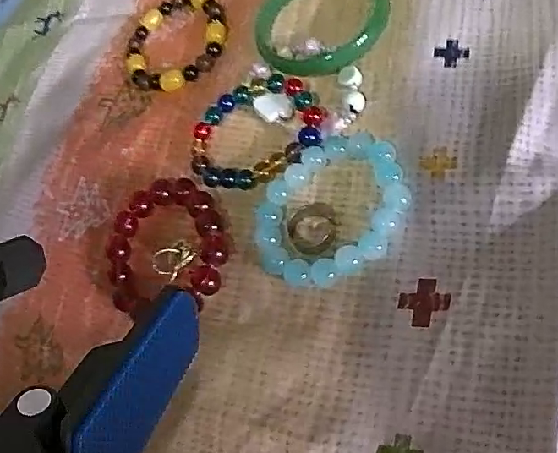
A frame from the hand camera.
Could you figure out which of the spot at pixel <54, 57> and the spot at pixel <391, 262> is farther away? Answer in JSON.

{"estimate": "spot at pixel <54, 57>"}

Could you figure out which of the spot at pixel <139, 328> and the spot at pixel <505, 8> is farther away? Answer in JSON.

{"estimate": "spot at pixel <505, 8>"}

Determine the distance from the spot at pixel <139, 328> to the spot at pixel <54, 57>. (in cm) Answer in JSON.

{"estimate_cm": 33.1}

